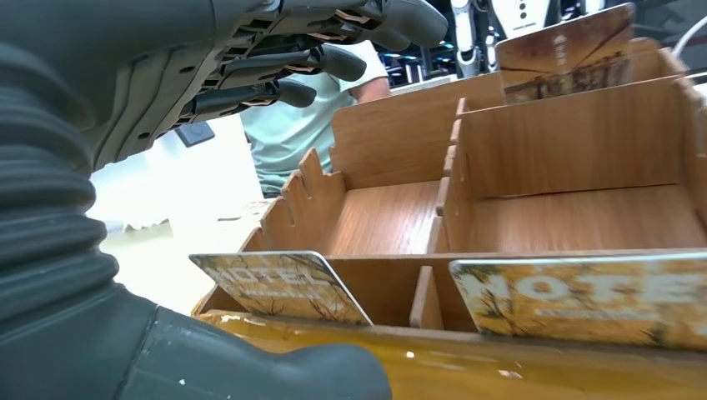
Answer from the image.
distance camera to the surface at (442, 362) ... 101 mm
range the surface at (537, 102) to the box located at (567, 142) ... 25 mm
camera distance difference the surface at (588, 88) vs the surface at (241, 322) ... 36 mm
